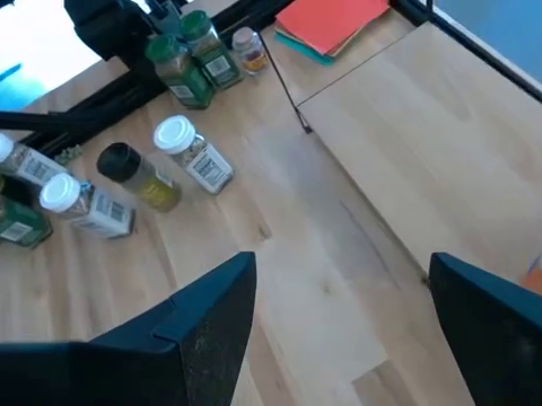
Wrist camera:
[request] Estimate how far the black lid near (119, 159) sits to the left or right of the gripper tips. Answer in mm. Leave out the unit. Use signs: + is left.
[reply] 223
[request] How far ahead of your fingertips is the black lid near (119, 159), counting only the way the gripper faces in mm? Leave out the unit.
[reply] 297
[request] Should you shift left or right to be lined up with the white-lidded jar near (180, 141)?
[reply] left
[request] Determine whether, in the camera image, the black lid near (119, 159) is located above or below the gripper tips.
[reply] above
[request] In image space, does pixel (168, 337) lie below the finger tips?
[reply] yes
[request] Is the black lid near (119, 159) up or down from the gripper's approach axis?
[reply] down
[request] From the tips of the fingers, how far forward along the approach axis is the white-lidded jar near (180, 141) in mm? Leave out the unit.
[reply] 297
